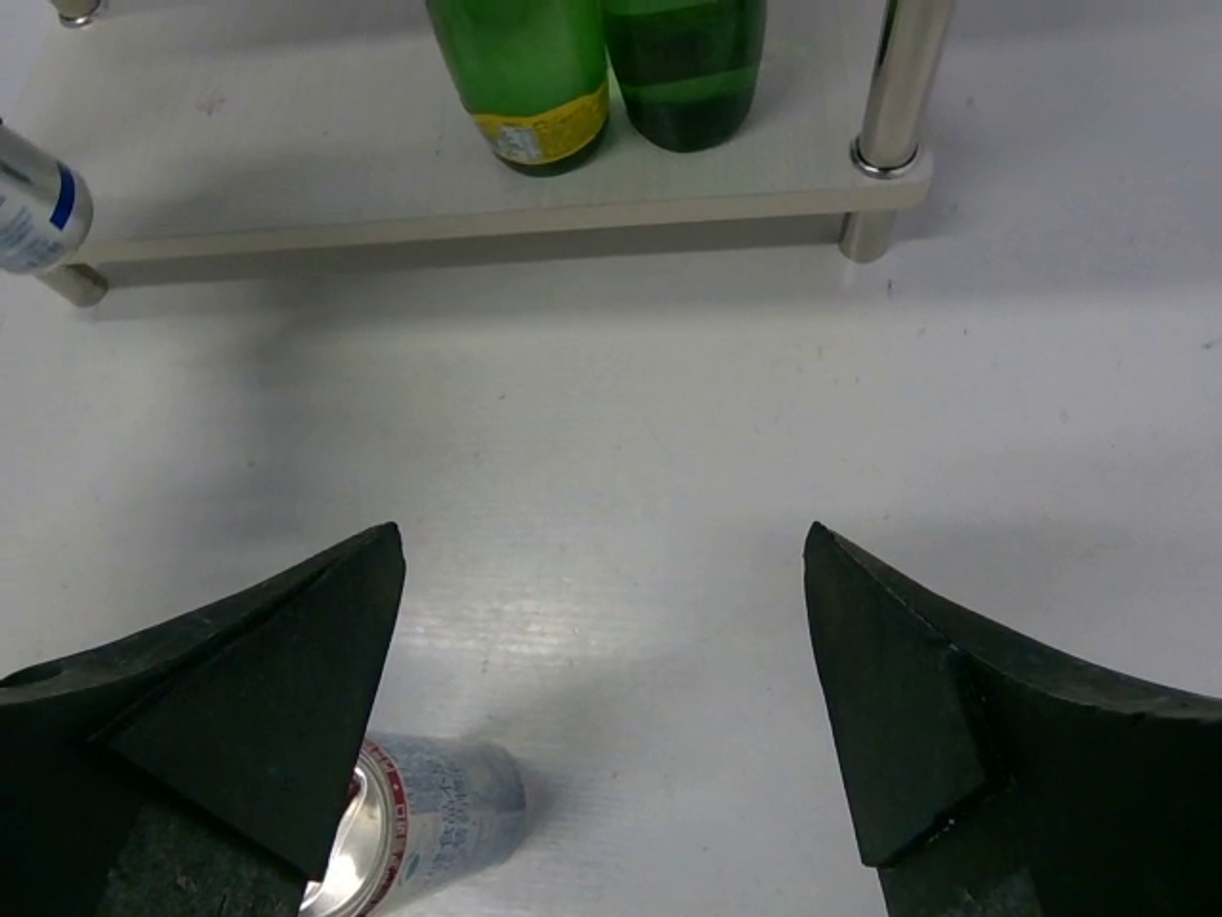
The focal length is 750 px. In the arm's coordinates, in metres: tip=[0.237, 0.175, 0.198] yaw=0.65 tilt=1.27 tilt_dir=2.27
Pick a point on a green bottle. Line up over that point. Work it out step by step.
Green bottle: pixel (524, 58)
Spot straight below the gripper: (691, 664)
Error right in the picture ≈ -0.047 m
Error up in the picture ≈ 0.219 m
Picture right, in the arm's axes = (cos(yaw), sin(yaw)) = (cos(0.65), sin(0.65)) = (0.796, 0.605)
Picture up, in the arm's axes = (-sin(yaw), cos(yaw)) = (-0.605, 0.796)
Move = error right · picture right + error up · picture up = -0.047 · (0.796, 0.605) + 0.219 · (-0.605, 0.796) = (-0.170, 0.146) m
New position = tip + move = (0.237, 0.175) + (-0.170, 0.146) = (0.067, 0.321) m
Length of the move = √((-0.170)² + 0.146²) = 0.224 m
Lined up before the move (within 0.02 m)? 0.224 ≥ 0.02, so no
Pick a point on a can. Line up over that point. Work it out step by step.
Can: pixel (44, 195)
Spot straight below the gripper: (691, 664)
Error right in the picture ≈ -0.233 m
Error up in the picture ≈ 0.165 m
Picture right, in the arm's axes = (cos(yaw), sin(yaw)) = (cos(0.65), sin(0.65)) = (0.796, 0.605)
Picture up, in the arm's axes = (-sin(yaw), cos(yaw)) = (-0.605, 0.796)
Move = error right · picture right + error up · picture up = -0.233 · (0.796, 0.605) + 0.165 · (-0.605, 0.796) = (-0.285, -0.010) m
New position = tip + move = (0.237, 0.175) + (-0.285, -0.010) = (-0.048, 0.165) m
Length of the move = √((-0.285)² + (-0.010)²) = 0.285 m
Lined up before the move (within 0.02 m)? 0.285 ≥ 0.02, so no
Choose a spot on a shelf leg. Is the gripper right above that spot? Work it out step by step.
Shelf leg: pixel (871, 237)
Spot straight below the gripper: (691, 664)
Error right in the picture ≈ 0.097 m
Error up in the picture ≈ 0.200 m
Picture right, in the arm's axes = (cos(yaw), sin(yaw)) = (cos(0.65), sin(0.65)) = (0.796, 0.605)
Picture up, in the arm's axes = (-sin(yaw), cos(yaw)) = (-0.605, 0.796)
Move = error right · picture right + error up · picture up = 0.097 · (0.796, 0.605) + 0.200 · (-0.605, 0.796) = (-0.044, 0.218) m
New position = tip + move = (0.237, 0.175) + (-0.044, 0.218) = (0.193, 0.393) m
Length of the move = √((-0.044)² + 0.218²) = 0.222 m
Lined up (within 0.02 m)? 0.222 ≥ 0.02, so no
